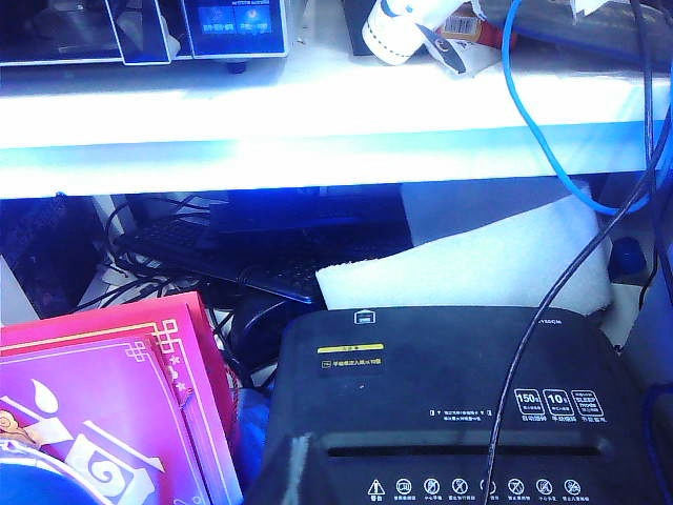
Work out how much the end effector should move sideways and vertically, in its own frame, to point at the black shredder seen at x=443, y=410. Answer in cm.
9.2cm to the right and 25.6cm down.
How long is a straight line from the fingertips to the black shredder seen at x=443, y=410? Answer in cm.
About 35.3cm.
